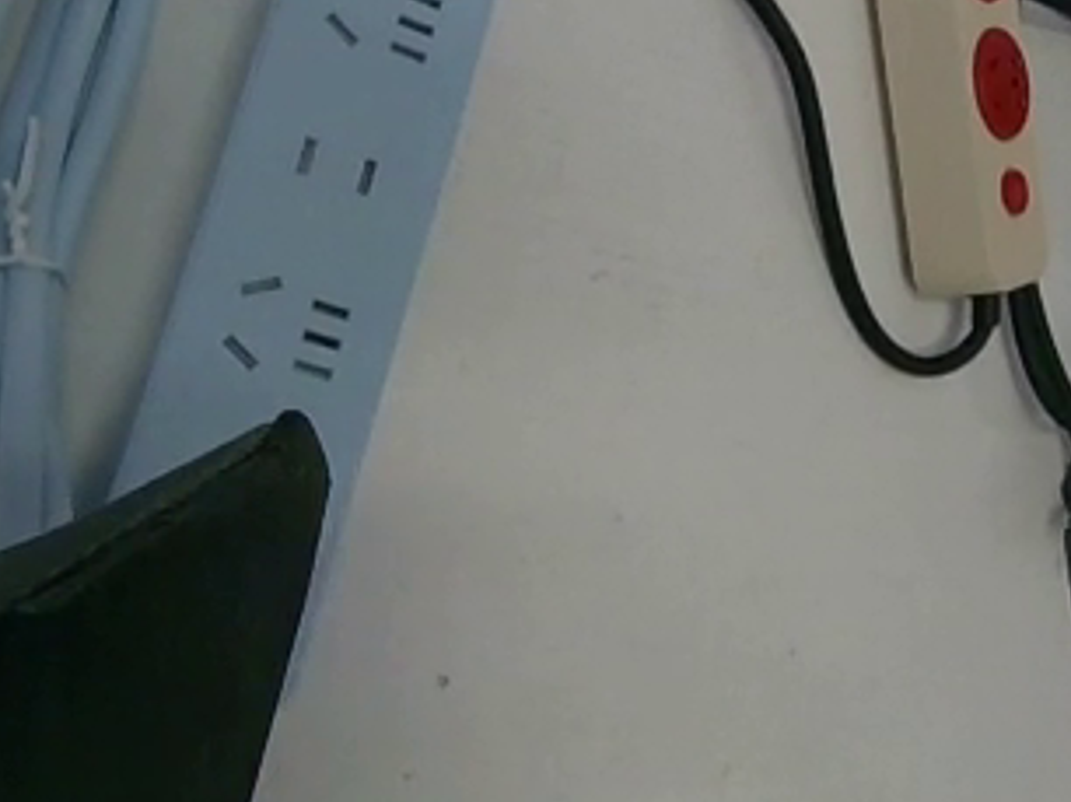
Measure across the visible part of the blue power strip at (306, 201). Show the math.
Real span ≈ 4.3 cm
Edges: (214, 172), (424, 240)
Span in pixels = √((424 - 214)² + (240 - 172)²) = 221 px
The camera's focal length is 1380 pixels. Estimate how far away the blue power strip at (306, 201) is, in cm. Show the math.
Depth = focal length · real span / span in pixels = 1380 · 4.3 / 221 = 26.9 cm
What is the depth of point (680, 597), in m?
0.38
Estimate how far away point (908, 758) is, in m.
0.45
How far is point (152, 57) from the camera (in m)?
0.28
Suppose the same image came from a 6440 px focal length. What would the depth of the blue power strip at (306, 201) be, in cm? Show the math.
Depth = focal length · real span / span in pixels = 6440 · 4.3 / 221 = 125.3 cm
